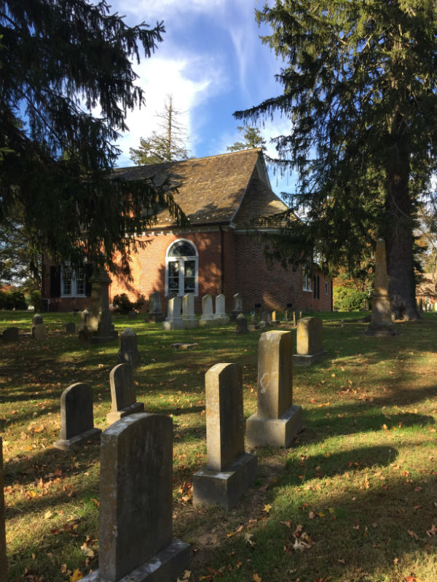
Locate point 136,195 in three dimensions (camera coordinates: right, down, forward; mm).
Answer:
(-1695, -1981, 8508)

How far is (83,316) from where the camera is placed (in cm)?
1282

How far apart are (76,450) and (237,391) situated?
7.38 ft

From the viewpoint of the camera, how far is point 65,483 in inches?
160

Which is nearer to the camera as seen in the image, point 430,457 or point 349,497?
point 349,497

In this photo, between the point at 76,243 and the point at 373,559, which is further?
the point at 76,243

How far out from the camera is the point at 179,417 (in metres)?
5.86

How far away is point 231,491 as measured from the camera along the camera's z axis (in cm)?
350

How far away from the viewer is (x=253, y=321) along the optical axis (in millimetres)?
15500

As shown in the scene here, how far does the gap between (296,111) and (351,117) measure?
219 cm

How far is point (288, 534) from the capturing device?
3.11 metres

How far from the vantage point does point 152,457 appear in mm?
2576

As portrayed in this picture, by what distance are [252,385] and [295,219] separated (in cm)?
954

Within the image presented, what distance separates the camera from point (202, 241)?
22297 mm

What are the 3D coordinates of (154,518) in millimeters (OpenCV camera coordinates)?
(-403, 1440, 2602)

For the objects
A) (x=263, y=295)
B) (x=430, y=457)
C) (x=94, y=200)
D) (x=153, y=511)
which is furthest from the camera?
(x=263, y=295)

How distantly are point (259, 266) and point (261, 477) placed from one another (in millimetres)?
18669

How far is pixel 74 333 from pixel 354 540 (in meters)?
12.9

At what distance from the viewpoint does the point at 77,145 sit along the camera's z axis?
9008 millimetres

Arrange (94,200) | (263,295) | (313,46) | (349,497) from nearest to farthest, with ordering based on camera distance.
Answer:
(349,497) → (94,200) → (313,46) → (263,295)

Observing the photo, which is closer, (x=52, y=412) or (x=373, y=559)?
(x=373, y=559)

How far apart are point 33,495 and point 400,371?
6.78 metres

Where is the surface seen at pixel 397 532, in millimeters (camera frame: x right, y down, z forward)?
(1336, 1804, 3072)
